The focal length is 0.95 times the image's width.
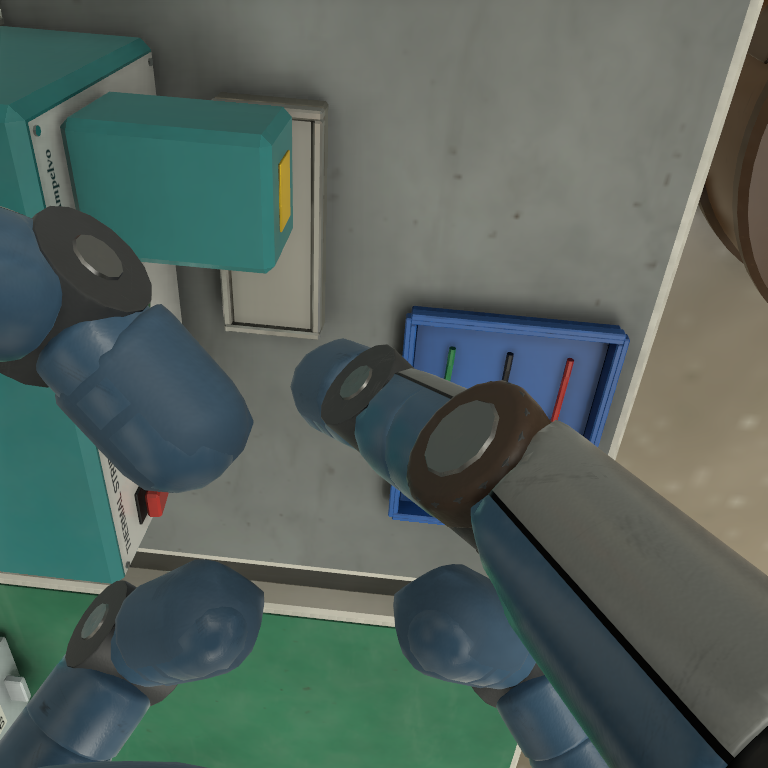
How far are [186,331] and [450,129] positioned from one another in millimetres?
317

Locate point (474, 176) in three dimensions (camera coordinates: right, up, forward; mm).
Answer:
(51, 116, 409)

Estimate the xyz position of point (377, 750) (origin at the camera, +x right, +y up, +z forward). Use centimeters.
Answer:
(-0.7, -38.4, 76.3)

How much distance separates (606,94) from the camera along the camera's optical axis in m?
0.378

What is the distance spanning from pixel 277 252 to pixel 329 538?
32.3 cm

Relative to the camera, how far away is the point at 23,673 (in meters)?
0.737

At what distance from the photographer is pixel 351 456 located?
21.04 inches

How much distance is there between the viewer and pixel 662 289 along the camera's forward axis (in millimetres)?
440

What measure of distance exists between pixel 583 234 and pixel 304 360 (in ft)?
0.991

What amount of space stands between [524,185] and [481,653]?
1.056ft

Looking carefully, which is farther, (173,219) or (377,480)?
(377,480)

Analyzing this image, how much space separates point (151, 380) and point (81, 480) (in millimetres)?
285

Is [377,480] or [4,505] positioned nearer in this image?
[4,505]

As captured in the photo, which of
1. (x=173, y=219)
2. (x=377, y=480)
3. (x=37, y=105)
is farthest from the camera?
(x=377, y=480)

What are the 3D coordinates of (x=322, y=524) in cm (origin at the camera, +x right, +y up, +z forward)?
(-4.9, -11.1, 57.8)

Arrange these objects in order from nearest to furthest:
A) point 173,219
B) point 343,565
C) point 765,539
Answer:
1. point 173,219
2. point 343,565
3. point 765,539

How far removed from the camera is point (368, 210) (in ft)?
1.395

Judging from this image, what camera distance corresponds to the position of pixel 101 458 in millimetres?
360

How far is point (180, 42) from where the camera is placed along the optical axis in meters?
0.381

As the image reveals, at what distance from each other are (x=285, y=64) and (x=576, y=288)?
0.688ft

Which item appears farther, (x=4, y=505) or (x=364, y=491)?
(x=364, y=491)

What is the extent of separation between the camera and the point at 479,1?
0.359 metres

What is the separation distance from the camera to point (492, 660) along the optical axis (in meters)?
0.140
